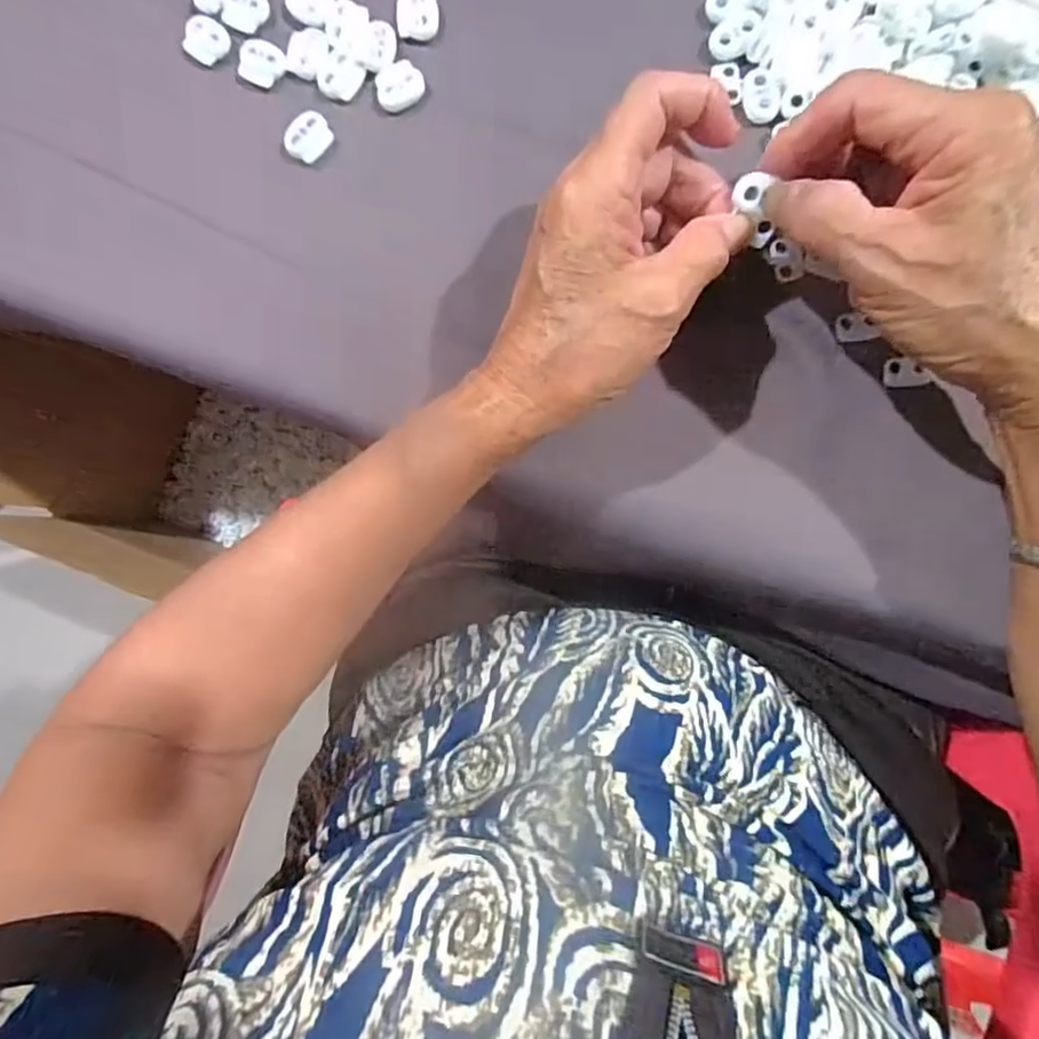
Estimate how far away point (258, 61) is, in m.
0.306
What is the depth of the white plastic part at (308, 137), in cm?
30.6
